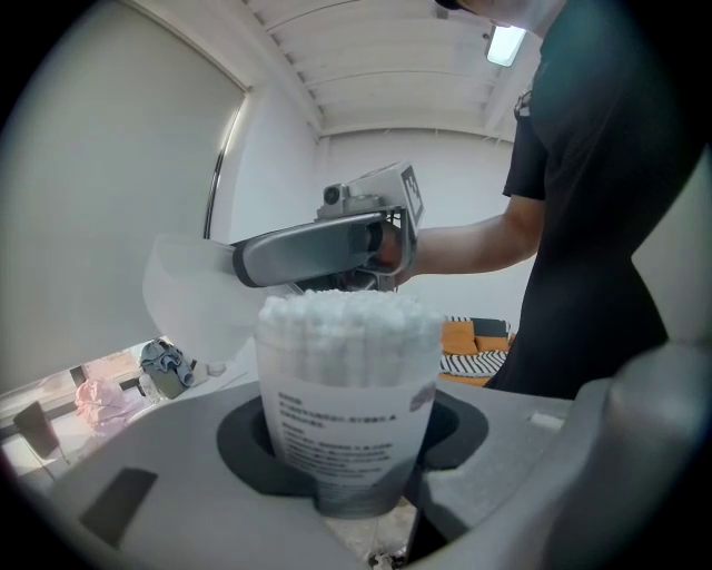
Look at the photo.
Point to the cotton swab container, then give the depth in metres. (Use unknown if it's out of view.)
347,391, 0.05m

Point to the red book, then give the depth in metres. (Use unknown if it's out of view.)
unknown

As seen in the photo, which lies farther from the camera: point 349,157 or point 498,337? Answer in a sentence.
The more distant is point 349,157.

